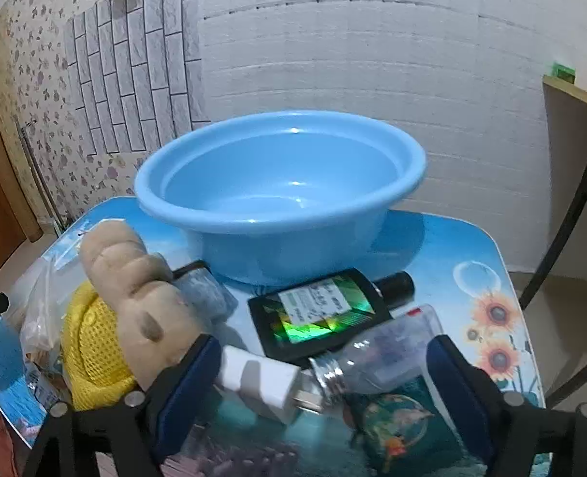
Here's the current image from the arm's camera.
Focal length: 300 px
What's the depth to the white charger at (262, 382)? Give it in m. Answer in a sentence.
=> The depth of the white charger at (262, 382) is 0.140 meters.
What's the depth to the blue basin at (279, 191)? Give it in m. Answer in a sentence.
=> The depth of the blue basin at (279, 191) is 0.361 meters.
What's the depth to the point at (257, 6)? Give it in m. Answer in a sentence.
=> The depth of the point at (257, 6) is 0.564 meters.
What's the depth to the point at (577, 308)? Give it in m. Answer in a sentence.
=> The depth of the point at (577, 308) is 0.710 meters.
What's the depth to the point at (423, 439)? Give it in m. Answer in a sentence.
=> The depth of the point at (423, 439) is 0.126 meters.
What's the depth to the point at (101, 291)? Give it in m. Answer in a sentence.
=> The depth of the point at (101, 291) is 0.141 meters.
